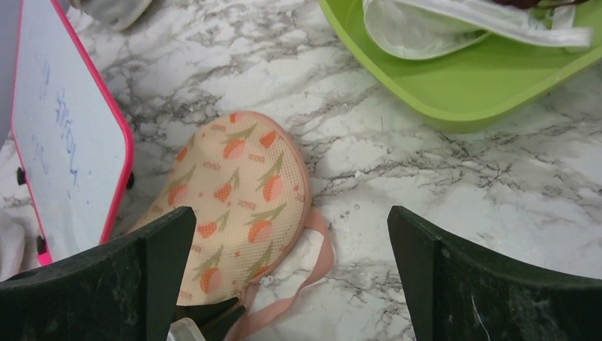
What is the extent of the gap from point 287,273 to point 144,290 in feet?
0.858

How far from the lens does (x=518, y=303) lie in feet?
0.193

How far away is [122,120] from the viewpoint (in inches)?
10.76

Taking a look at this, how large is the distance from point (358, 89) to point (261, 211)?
190 millimetres

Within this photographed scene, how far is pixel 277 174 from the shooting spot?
13.54 inches

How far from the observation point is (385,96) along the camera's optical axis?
380 mm

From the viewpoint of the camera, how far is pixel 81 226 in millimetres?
353

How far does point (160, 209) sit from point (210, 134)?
0.109 metres

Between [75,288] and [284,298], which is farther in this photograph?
[284,298]

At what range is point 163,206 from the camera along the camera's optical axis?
0.392 meters

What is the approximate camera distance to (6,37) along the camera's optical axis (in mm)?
682

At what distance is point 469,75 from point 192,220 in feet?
1.087

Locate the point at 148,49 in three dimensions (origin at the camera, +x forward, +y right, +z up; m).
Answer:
(0.581, -0.275, 0.217)

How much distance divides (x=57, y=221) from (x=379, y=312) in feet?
1.339

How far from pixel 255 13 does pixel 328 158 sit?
0.289 meters

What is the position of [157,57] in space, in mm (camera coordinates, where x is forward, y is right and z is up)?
(564, -249, 197)

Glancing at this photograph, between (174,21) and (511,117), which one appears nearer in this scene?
(511,117)

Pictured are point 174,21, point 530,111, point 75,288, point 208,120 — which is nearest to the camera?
point 75,288

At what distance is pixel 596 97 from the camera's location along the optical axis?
300mm

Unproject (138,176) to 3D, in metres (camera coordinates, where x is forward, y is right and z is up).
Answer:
(0.481, -0.241, -0.010)

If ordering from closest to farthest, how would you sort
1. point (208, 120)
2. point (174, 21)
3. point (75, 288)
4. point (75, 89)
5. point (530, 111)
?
point (75, 288)
point (530, 111)
point (75, 89)
point (208, 120)
point (174, 21)

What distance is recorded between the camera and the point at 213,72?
50.0cm

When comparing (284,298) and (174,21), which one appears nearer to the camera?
(284,298)
